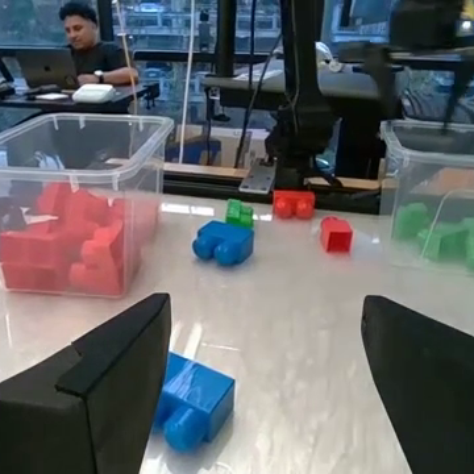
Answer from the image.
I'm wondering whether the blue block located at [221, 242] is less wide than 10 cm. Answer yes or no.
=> Yes
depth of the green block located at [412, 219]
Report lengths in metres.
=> 0.508
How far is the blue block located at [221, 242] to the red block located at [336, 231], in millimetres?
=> 153
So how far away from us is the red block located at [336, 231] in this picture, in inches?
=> 22.0
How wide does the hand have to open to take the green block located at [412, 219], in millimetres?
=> 40
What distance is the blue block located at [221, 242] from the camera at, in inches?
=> 21.0
